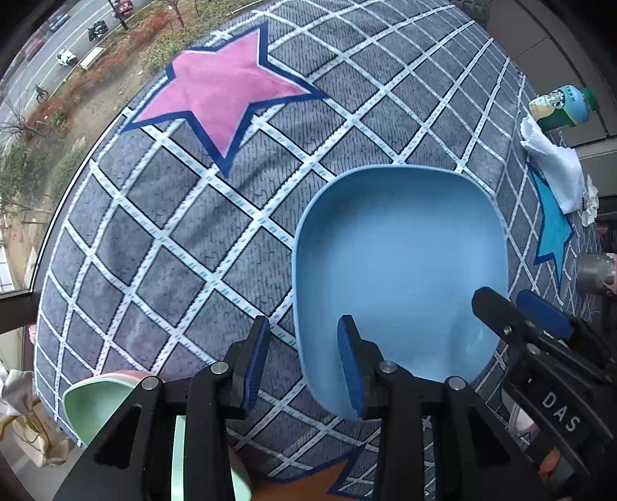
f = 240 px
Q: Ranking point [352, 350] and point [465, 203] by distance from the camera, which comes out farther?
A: point [465, 203]
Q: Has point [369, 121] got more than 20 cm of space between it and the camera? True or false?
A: false
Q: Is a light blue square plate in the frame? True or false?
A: true
